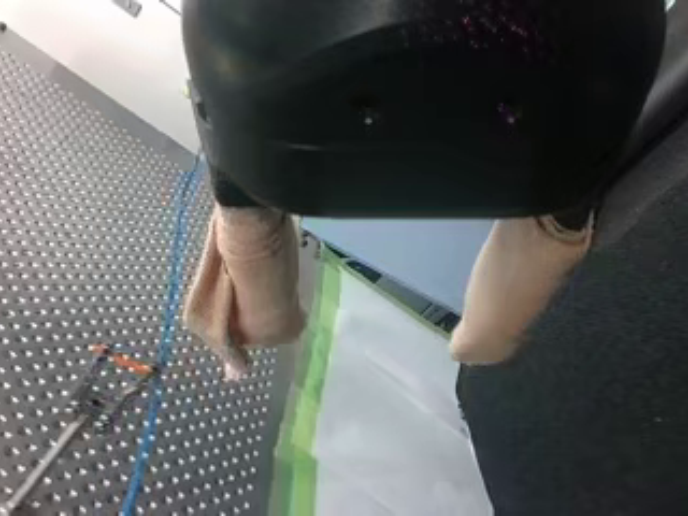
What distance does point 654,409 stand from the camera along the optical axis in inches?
31.13

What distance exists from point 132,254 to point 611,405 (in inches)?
24.20

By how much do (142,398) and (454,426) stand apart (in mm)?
490

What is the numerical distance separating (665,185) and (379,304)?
46.4 cm

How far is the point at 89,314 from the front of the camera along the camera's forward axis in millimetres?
608

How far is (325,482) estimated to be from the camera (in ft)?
2.13

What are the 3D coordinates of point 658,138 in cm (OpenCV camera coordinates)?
(65.4, -24.7, 136.5)

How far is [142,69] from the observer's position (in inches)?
43.21

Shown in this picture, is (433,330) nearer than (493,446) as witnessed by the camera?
No

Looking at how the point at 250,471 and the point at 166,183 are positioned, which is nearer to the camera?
the point at 250,471

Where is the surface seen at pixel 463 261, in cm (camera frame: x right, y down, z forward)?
(22.9, 0.6, 125.2)

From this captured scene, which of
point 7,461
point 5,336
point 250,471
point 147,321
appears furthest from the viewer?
point 147,321

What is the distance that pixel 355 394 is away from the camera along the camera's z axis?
803 mm

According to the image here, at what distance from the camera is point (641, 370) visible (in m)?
0.82

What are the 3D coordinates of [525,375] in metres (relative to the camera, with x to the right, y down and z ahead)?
(0.266, 0.172, 0.951)

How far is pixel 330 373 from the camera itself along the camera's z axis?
0.80m

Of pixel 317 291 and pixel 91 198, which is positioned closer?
pixel 91 198

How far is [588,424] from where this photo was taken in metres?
0.84

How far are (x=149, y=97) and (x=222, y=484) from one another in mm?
690

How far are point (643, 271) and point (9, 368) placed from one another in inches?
30.16

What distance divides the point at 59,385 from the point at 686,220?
78.9cm

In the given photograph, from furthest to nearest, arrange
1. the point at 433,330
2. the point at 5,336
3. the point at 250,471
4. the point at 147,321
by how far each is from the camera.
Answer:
the point at 433,330 → the point at 147,321 → the point at 250,471 → the point at 5,336

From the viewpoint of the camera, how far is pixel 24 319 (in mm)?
557
